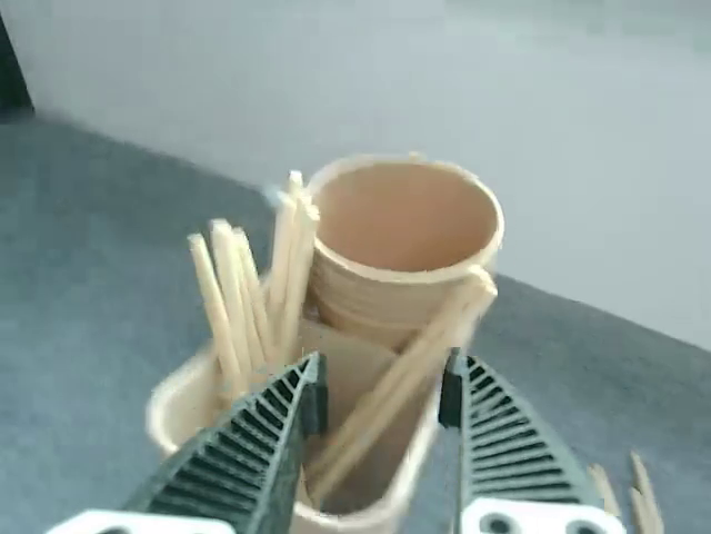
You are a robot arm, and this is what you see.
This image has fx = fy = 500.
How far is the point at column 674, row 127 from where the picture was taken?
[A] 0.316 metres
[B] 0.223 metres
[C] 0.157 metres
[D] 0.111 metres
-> A
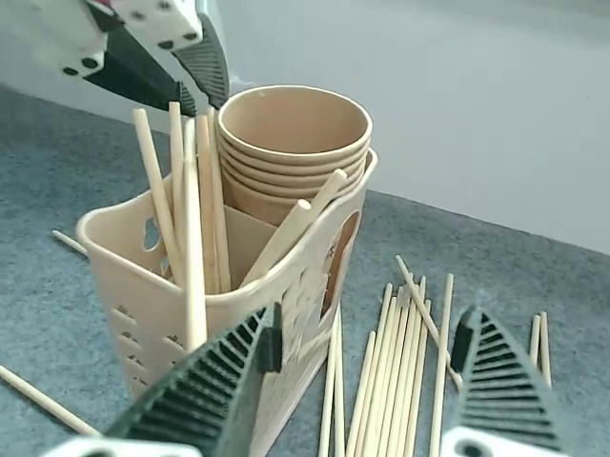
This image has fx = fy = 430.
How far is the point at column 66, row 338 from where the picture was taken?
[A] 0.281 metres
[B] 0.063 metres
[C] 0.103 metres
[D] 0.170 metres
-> A
